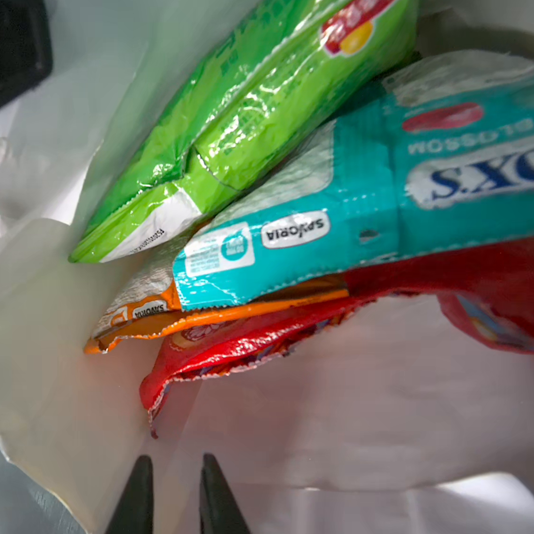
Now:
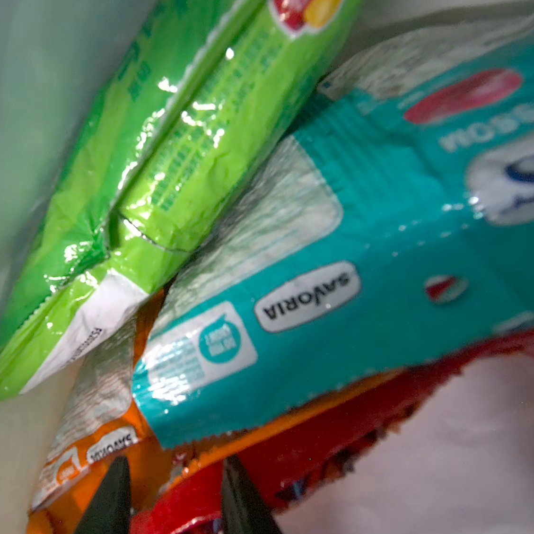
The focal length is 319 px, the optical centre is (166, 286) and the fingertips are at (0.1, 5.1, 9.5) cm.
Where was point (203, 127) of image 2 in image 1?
[262, 103]
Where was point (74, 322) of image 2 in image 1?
[148, 220]
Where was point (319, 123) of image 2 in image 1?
[353, 115]
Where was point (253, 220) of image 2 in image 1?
[281, 174]
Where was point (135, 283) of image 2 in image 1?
[194, 202]
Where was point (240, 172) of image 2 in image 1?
[283, 140]
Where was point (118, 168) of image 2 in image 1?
[202, 118]
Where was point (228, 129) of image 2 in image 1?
[278, 108]
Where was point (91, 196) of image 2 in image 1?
[180, 133]
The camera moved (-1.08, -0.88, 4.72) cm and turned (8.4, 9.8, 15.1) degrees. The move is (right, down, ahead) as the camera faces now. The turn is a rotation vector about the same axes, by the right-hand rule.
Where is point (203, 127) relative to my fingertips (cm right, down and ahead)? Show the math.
Match in image 1: (262, 103)
Lens distortion: small
Without the rotation = (262, 103) rotated by (-8.4, -9.8, -15.1) degrees = (161, 154)
Disparity in x = 161 - 203 = -42 px
Pixels from centre = 161 - 166 = -5 px
Depth = (focal length · move right - pixels from centre · move ahead) / disparity = (319 · (-1.08) - (-5) · 4.72) / (-42) = (-344.52 - (-23.6)) / (-42) = -320.92 / (-42) = 7.6 cm
Right of the camera ≈ 0.9 cm
Down from the camera ≈ -3.5 cm
From the fingertips = (right, down, depth) - fingertips = (0.9, -3.5, 7.6) - (0.1, 5.1, 9.5) = (0.8, -8.6, -1.9) cm
Between the fingers? no
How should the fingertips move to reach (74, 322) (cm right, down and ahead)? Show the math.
Match in image 1: (148, 220)
Lens distortion: small, but non-square pixels can throw off triangulation
Estimated depth ≈ 10.6 cm
Right of the camera = (x - centre x) · depth / focal length = (74 - 166) · 10.6 / 319 = -3.1 cm
Down from the camera = (y - centre y) · depth / focal length = (322 - 286) · 10.6 / 319 = 1.2 cm
From the fingertips = (right, down, depth) - fingertips = (-3.1, 1.2, 10.6) - (0.1, 5.1, 9.5) = (-3.2, -3.9, 1.1) cm
Between the fingers? no
